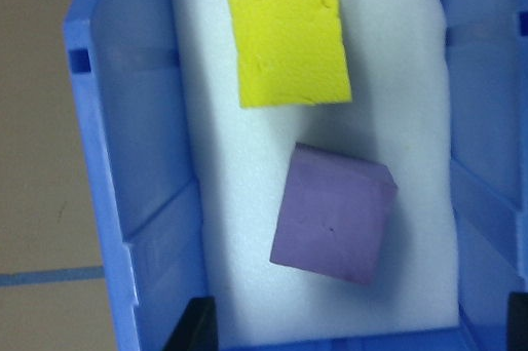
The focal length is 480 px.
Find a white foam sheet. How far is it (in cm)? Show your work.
Position in the image: (392, 125)
Edge pixels: (193, 156), (449, 133)
Apparent span = √((449 - 193)² + (156 - 133)²) = 257 px
Physical span ≈ 16.9 cm
Distance = focal length × physical span / apparent span = 480 × 16.9 / 257 = 31.6 cm
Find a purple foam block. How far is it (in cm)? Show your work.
Position in the image: (340, 196)
Edge pixels: (320, 273), (348, 157)
Apparent span = √((348 - 320)² + (273 - 157)²) = 119 px
Physical span ≈ 7.0 cm
Distance = focal length × physical span / apparent span = 480 × 7.0 / 119 = 28.2 cm
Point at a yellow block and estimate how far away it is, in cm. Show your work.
Position in the image: (288, 28)
Edge pixels: (238, 51), (341, 39)
Apparent span = √((341 - 238)² + (51 - 39)²) = 104 px
Physical span ≈ 5.3 cm
Distance = focal length × physical span / apparent span = 480 × 5.3 / 104 = 24.5 cm
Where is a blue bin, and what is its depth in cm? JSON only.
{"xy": [120, 42], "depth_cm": 23.2}
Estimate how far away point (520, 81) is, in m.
0.20
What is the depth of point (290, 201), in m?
0.26
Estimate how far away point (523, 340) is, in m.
0.13
